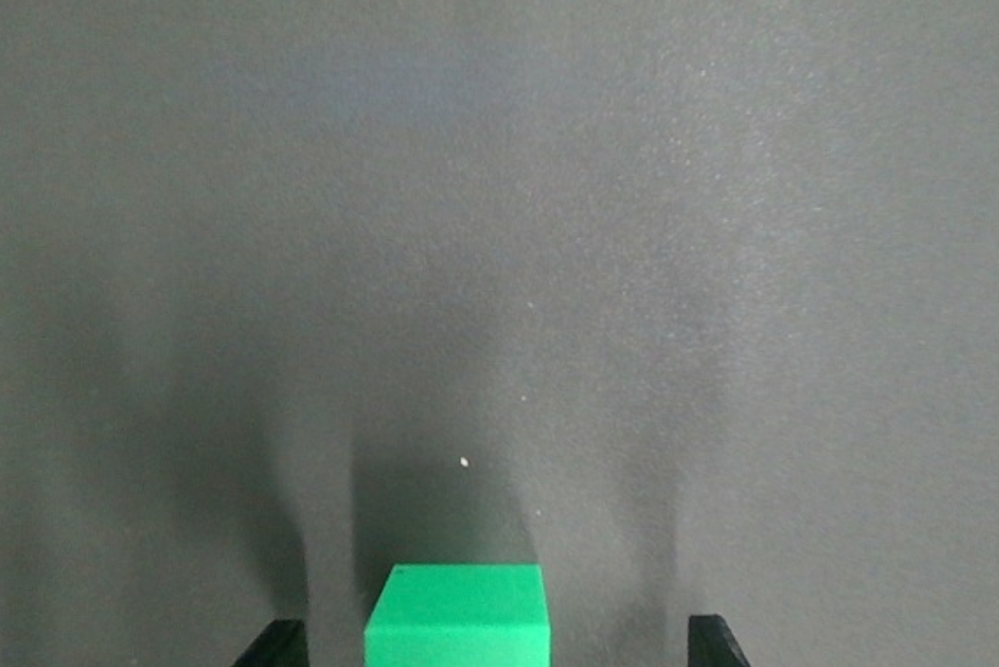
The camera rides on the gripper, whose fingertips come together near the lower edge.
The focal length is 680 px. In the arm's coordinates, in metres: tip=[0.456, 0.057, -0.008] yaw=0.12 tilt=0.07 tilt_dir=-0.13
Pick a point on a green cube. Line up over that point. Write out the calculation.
Green cube: pixel (458, 632)
Spot straight below the gripper: (500, 664)
Error right in the picture ≈ -0.007 m
Error up in the picture ≈ 0.026 m
Picture right, in the arm's axes = (cos(yaw), sin(yaw)) = (cos(0.12), sin(0.12)) = (0.993, 0.120)
Picture up, in the arm's axes = (-sin(yaw), cos(yaw)) = (-0.120, 0.993)
Move = error right · picture right + error up · picture up = -0.007 · (0.993, 0.120) + 0.026 · (-0.120, 0.993) = (-0.010, 0.025) m
New position = tip + move = (0.456, 0.057) + (-0.010, 0.025) = (0.446, 0.082) m
Distance to move = √((-0.010)² + 0.025²) = 0.027 m
Lined up to begin with (within 0.02 m)? 0.027 ≥ 0.02, so no
